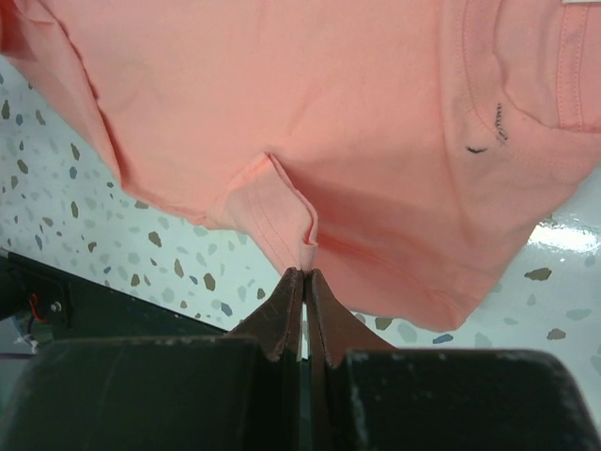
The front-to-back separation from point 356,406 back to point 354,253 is 26 cm.
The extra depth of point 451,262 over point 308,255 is 11 cm.
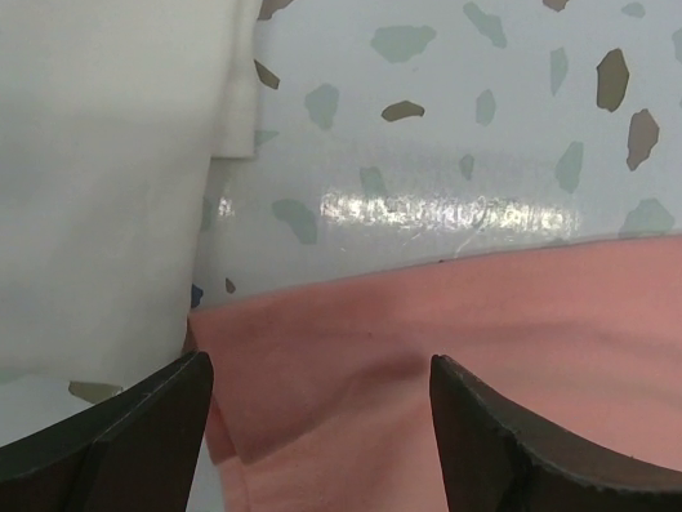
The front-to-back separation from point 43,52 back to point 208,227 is 4 cm.
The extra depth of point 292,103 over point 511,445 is 8 cm.
